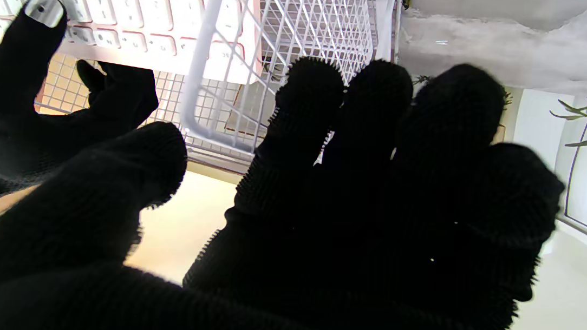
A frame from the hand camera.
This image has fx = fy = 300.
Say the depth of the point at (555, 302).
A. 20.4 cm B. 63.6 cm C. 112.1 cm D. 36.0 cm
D. 36.0 cm
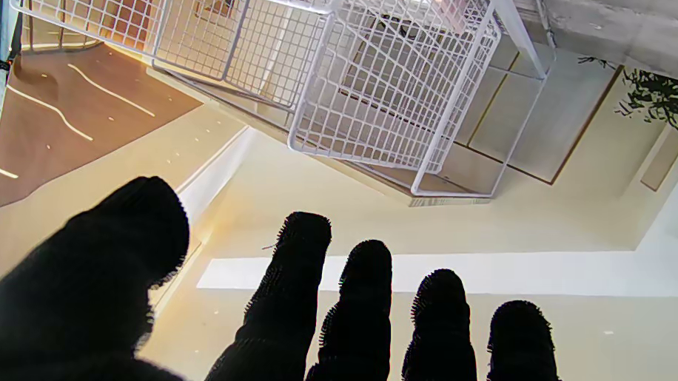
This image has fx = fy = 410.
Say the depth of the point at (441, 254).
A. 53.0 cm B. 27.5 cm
A. 53.0 cm
